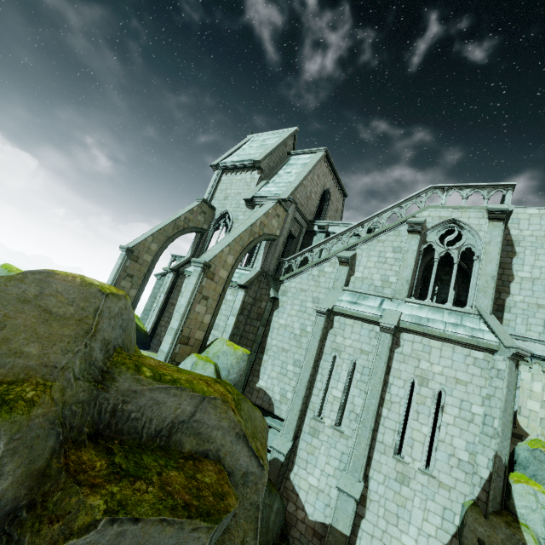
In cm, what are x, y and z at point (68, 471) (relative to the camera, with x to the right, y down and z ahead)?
(-299, 292, 400)

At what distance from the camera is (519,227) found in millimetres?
14438

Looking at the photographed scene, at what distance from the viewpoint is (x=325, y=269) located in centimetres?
1616

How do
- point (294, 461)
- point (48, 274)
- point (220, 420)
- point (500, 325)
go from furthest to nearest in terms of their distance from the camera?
1. point (294, 461)
2. point (500, 325)
3. point (220, 420)
4. point (48, 274)

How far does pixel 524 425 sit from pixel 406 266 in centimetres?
812

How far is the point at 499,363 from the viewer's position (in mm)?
9992

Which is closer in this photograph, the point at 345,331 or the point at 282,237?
the point at 345,331

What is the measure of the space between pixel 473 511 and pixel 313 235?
16072 mm

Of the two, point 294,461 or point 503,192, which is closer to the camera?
point 294,461

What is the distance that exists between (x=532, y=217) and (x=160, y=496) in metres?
19.5

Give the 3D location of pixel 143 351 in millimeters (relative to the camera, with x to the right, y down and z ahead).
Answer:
(-8344, 5095, 17625)

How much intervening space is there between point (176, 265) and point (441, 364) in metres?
17.3

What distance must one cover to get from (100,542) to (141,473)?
1.05m

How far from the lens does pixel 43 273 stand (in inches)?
207

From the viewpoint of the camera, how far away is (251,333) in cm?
1620

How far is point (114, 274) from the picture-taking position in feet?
54.4

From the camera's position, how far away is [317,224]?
20.4m

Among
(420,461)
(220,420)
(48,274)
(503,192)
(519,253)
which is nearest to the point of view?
(48,274)

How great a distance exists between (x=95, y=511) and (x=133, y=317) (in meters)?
4.28

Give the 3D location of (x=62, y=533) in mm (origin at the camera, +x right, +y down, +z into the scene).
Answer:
(-2619, 3257, 3400)

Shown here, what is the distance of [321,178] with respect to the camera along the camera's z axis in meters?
22.2

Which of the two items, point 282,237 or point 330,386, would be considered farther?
point 282,237

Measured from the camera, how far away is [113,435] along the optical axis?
16.7 ft
